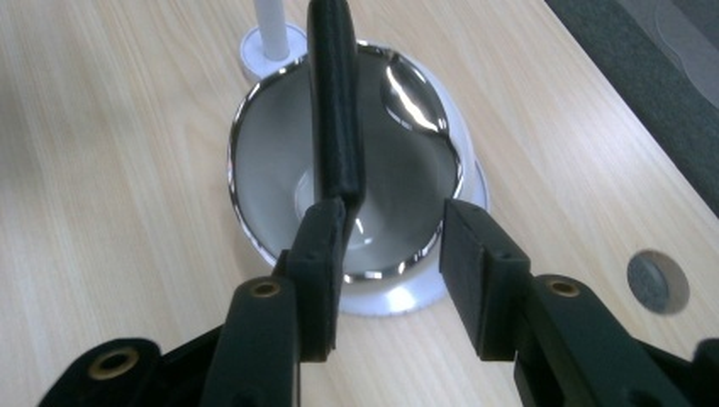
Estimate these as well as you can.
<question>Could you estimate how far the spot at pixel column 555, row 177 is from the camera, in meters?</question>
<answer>about 0.302 meters</answer>
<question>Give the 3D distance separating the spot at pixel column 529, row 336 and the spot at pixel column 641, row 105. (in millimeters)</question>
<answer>about 1413 millimeters</answer>
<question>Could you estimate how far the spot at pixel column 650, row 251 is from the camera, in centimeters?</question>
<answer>about 28.8 centimeters</answer>
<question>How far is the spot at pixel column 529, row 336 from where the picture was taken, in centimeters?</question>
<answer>about 7.0 centimeters</answer>
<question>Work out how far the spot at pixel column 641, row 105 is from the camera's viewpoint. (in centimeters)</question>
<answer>about 114.5 centimeters</answer>
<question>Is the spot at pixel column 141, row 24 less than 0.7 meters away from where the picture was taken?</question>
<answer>yes</answer>
